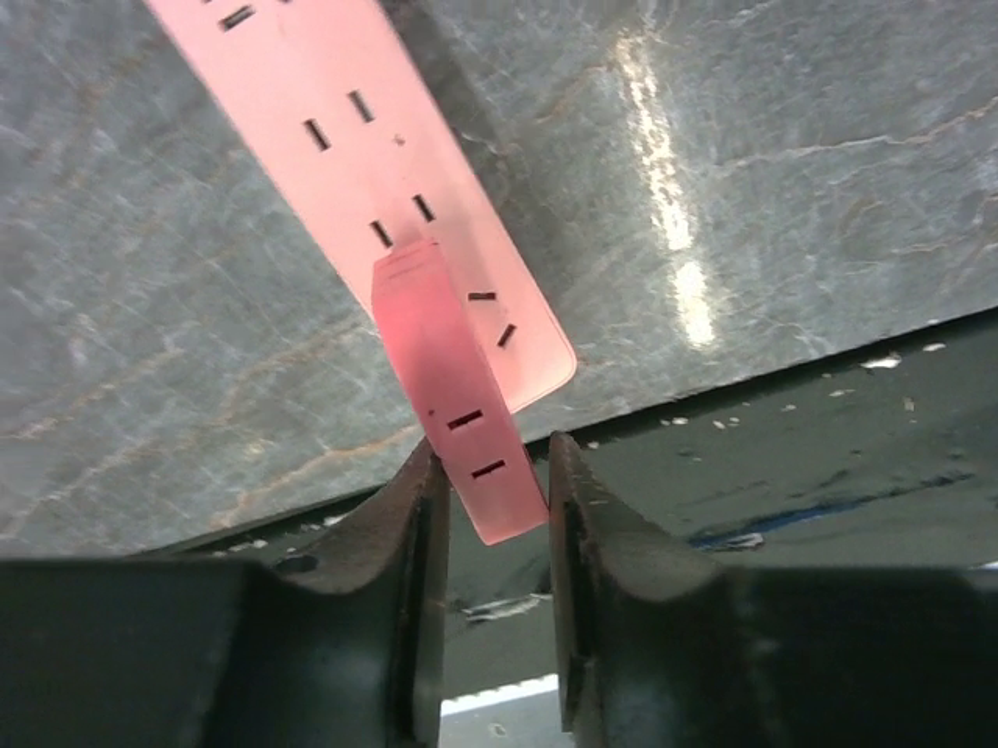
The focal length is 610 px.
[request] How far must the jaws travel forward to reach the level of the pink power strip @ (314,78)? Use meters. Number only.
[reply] 0.07
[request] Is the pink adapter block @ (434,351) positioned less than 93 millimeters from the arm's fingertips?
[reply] Yes.
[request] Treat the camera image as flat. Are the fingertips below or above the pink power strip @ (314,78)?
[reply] Below.
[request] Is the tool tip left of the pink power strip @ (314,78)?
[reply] No.
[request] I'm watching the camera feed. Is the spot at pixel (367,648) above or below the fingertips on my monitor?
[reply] Below.
